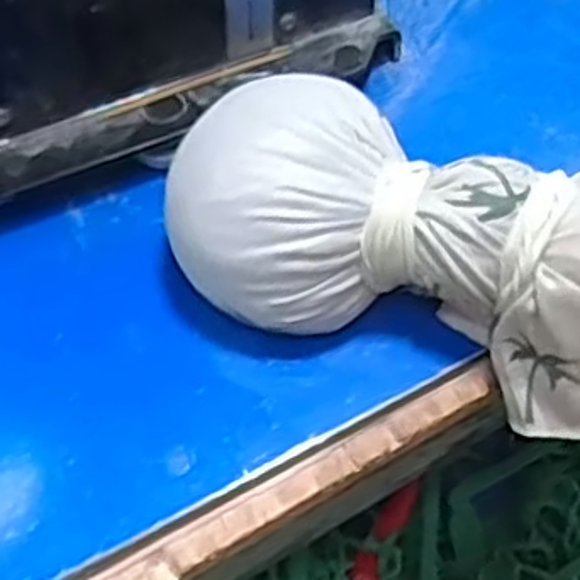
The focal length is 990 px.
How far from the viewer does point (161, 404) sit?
25.0 centimetres

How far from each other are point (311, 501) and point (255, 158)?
0.268 ft

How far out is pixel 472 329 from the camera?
25.5 cm

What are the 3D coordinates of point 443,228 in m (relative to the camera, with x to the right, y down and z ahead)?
(0.036, -0.014, 0.230)

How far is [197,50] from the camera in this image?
282 millimetres

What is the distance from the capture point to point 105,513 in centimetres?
23.5

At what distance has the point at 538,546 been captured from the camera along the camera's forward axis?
0.367 meters

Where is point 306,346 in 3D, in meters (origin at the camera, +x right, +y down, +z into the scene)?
(0.004, 0.014, 0.256)

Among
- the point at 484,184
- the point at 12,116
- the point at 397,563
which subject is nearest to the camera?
the point at 484,184

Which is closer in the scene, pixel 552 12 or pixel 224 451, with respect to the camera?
pixel 224 451

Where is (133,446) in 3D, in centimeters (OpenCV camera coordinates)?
(-3.6, 3.6, 24.4)

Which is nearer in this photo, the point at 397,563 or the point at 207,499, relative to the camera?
the point at 207,499

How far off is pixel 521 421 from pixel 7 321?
133 millimetres

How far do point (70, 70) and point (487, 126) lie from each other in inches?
4.85

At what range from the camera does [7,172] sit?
0.271m

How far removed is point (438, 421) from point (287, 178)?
7.3 cm

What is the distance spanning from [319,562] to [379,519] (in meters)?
0.025

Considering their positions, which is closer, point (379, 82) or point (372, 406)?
point (372, 406)

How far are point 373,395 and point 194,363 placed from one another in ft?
0.150

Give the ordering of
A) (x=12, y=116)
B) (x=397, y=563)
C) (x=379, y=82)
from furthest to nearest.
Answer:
(x=397, y=563) → (x=379, y=82) → (x=12, y=116)

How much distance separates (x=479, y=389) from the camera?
253 mm

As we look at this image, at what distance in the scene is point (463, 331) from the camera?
10.09 inches

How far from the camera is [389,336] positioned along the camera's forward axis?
25.8 cm
